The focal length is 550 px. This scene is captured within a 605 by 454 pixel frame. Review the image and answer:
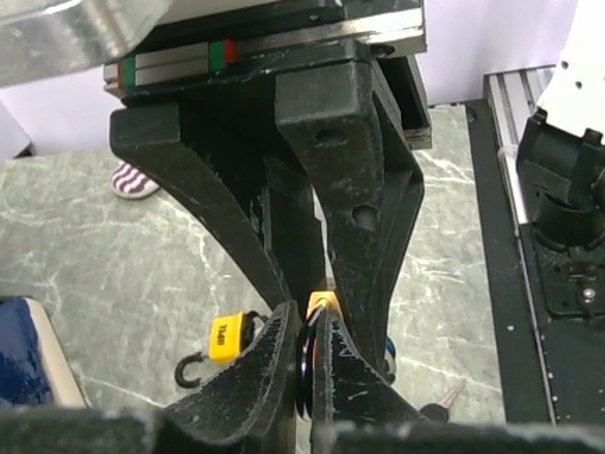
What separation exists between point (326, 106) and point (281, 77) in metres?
0.013

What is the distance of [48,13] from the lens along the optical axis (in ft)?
0.244

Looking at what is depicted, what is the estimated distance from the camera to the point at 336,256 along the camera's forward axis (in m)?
0.160

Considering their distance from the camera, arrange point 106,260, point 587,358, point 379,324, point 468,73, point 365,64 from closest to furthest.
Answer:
point 365,64, point 379,324, point 587,358, point 106,260, point 468,73

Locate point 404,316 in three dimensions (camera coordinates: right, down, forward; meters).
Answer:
(0.099, 0.087, 0.523)

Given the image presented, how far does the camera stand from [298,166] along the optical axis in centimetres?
18.6

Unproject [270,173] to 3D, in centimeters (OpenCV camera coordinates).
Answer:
(-1.0, -1.6, 17.2)

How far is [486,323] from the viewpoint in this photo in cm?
49.5

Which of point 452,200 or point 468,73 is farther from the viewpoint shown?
point 468,73

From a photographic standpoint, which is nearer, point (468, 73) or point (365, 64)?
point (365, 64)

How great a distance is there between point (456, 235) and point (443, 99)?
285 mm

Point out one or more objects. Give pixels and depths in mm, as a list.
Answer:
- small yellow padlock [225, 337]: 525 mm
- key [446, 398]: 454 mm

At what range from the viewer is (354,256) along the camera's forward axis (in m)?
0.158

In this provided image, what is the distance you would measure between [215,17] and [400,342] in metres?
0.425

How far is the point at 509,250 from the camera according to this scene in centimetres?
55.0

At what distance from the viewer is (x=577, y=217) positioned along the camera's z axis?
19.09 inches

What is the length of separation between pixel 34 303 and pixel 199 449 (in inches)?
25.87

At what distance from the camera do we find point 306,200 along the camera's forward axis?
0.199 m
